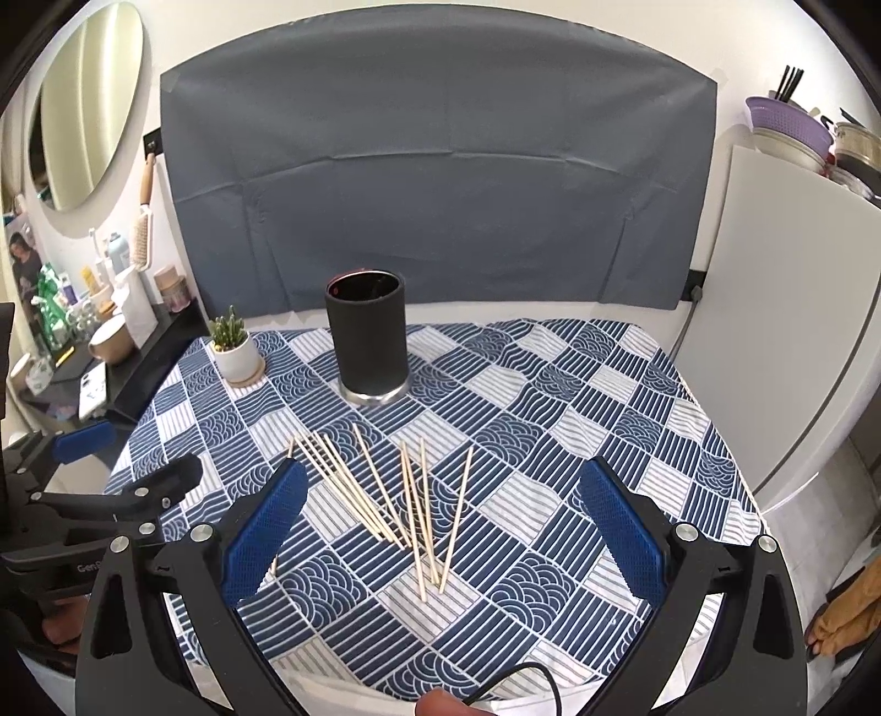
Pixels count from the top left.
From the image, estimate how long the black cylindrical holder at pixel (365,302) really is. I need it in centimetres. No need to be exact. Format: JSON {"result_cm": 19}
How much jaw opening does the black cylindrical holder at pixel (365,302) require, in centimetres? No need to be exact. Format: JSON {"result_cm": 10}
In this picture, how far from the camera is the small potted plant at pixel (237,356), in centimetres? No need to be exact. Format: JSON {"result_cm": 47}
Give the depth of the black cylindrical holder at pixel (365,302) relative to the camera. I need it in centimetres. No need to be exact. Format: JSON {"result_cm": 39}
